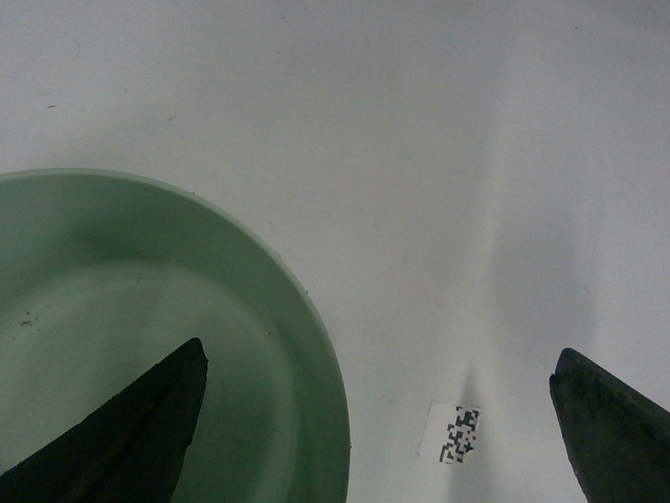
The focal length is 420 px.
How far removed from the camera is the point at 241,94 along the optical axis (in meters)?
0.154

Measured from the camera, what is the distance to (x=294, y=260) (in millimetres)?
141

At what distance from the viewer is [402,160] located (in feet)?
0.516

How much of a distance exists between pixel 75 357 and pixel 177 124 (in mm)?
83

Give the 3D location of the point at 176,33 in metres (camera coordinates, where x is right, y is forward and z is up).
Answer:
(-0.063, 0.157, 0.085)

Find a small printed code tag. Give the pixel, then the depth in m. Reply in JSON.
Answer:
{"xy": [458, 433], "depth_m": 0.134}

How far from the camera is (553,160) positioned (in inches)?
6.60

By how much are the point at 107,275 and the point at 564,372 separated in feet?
0.423

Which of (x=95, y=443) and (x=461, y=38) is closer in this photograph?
(x=95, y=443)

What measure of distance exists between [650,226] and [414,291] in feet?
0.339

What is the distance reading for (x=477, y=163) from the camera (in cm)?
16.2

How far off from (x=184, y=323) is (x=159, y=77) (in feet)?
0.296

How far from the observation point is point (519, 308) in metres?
0.148

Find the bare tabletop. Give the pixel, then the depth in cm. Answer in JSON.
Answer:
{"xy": [419, 157], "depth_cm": 15.9}

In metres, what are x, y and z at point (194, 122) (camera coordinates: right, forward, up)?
(-0.053, 0.149, 0.049)

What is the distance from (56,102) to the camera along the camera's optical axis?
14.3 centimetres

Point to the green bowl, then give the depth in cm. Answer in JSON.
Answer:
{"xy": [114, 335], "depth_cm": 12.7}

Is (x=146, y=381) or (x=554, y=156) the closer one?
(x=146, y=381)

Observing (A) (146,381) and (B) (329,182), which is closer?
(A) (146,381)

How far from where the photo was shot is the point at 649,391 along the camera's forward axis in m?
0.147
